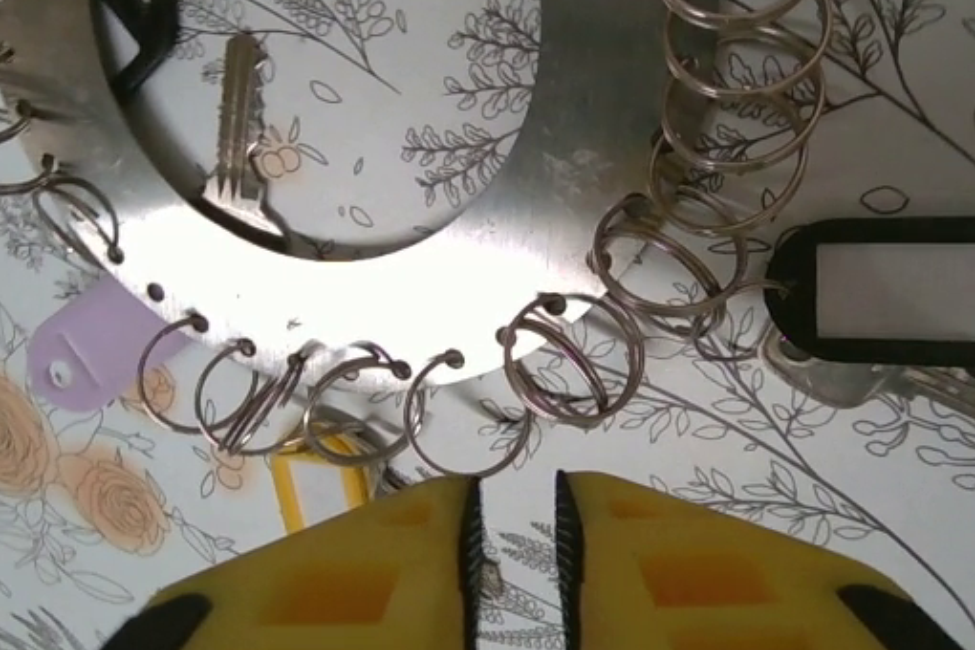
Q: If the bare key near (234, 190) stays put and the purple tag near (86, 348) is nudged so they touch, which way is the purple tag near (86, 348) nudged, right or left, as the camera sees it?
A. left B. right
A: B. right
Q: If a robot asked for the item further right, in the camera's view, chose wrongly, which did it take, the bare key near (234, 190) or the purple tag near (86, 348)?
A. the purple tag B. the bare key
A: A. the purple tag
